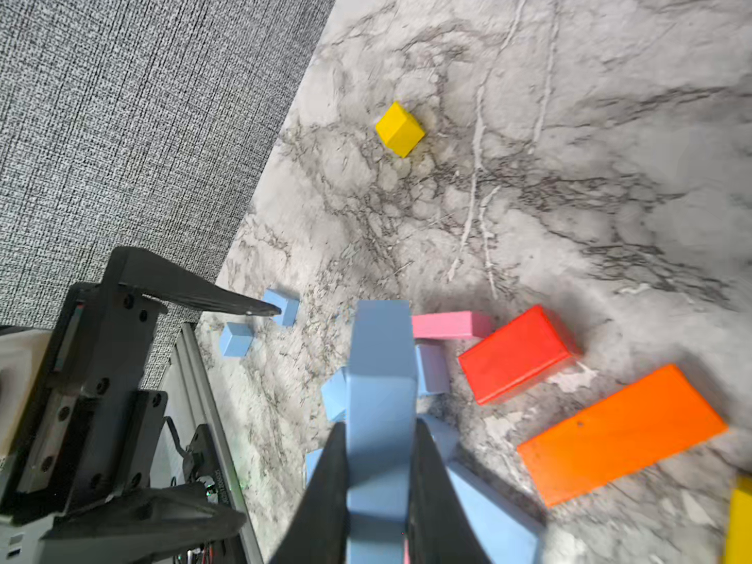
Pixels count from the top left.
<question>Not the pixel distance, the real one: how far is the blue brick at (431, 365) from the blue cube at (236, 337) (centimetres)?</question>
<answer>31 cm.</answer>
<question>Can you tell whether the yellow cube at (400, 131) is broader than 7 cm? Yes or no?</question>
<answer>No.</answer>
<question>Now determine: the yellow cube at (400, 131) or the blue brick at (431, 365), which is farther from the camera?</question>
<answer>The yellow cube.</answer>
